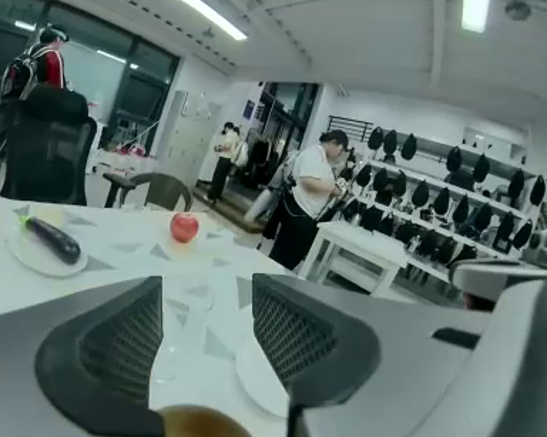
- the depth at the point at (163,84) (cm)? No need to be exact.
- around 315 centimetres
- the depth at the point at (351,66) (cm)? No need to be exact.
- around 288 centimetres
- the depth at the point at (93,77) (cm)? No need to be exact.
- around 209 centimetres
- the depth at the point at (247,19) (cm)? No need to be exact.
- around 217 centimetres
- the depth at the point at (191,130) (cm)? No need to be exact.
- around 343 centimetres
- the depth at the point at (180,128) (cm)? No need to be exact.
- around 323 centimetres
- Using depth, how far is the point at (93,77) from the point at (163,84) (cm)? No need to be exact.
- around 134 centimetres
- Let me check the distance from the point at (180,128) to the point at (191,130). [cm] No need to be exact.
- around 25 centimetres
